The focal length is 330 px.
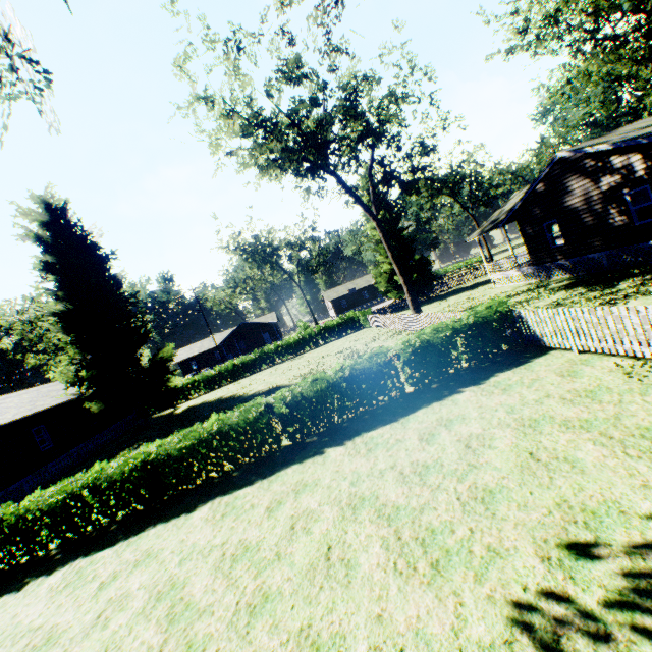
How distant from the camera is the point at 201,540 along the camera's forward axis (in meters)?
7.47

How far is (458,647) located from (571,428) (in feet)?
14.8

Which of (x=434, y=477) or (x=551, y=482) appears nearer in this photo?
(x=551, y=482)

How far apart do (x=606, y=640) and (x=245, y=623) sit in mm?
4473

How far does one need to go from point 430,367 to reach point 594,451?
538 centimetres

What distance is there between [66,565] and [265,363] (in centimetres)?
2662

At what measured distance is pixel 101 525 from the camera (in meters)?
9.80

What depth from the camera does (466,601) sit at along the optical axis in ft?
12.9

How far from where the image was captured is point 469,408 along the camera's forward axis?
860 cm

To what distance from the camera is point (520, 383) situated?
8.82 metres

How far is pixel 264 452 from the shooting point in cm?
1045

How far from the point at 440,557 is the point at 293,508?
142 inches

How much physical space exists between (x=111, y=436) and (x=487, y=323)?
30.8 m

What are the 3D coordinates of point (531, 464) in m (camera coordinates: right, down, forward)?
(3.60, 2.42, 5.72)

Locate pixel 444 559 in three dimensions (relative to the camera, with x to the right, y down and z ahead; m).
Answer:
(1.66, 3.28, 4.57)

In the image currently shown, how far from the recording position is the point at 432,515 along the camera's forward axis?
5449 mm

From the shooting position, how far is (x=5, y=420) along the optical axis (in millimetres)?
18484

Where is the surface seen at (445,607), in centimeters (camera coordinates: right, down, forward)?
(145, 341, 394)

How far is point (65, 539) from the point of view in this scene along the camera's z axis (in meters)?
9.96

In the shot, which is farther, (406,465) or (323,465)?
(323,465)

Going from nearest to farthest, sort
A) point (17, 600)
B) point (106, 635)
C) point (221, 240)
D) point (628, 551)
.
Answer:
1. point (628, 551)
2. point (106, 635)
3. point (17, 600)
4. point (221, 240)

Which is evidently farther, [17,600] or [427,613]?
[17,600]

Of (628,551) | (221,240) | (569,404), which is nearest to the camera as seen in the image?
(628,551)
